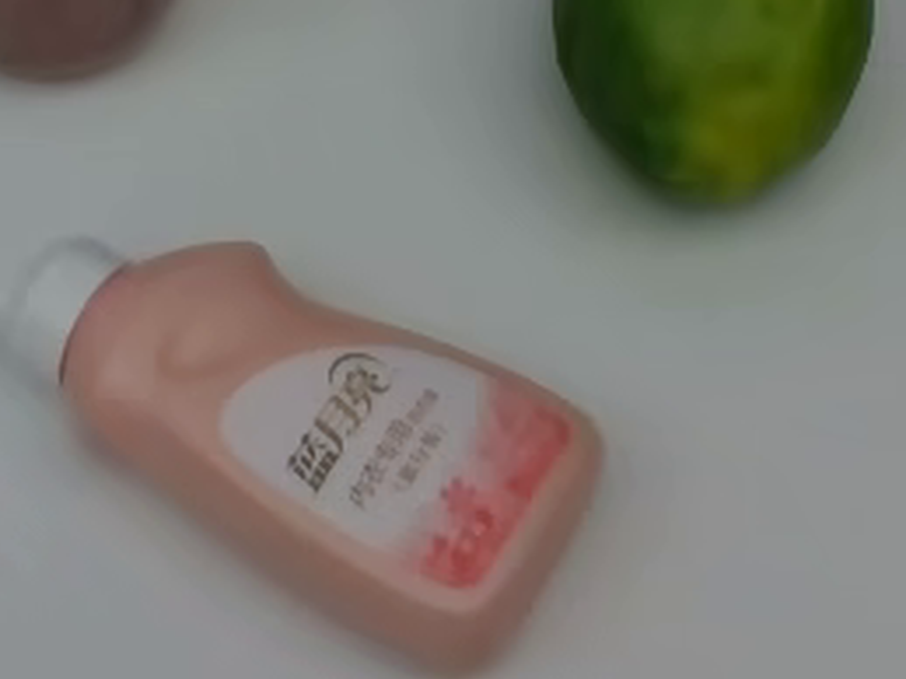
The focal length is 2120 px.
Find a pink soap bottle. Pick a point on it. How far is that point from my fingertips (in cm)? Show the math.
Where the fingertips would meet: pixel (272, 652), depth ~ 12.4 cm
Pink soap bottle: pixel (379, 467), depth ~ 37.4 cm
Forward = object depth - fingertip depth = 37.4 - 12.4 = 25.0 cm
Right of the fingertips ~ 2.6 cm
Down from the fingertips ~ 2.9 cm
Straight-line distance = sqrt(forward**2 + right**2 + down**2) = sqrt(25.0**2 + 2.6**2 + 2.9**2) = 25.3 cm
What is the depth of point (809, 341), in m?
0.427
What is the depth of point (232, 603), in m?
0.394
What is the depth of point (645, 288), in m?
0.435
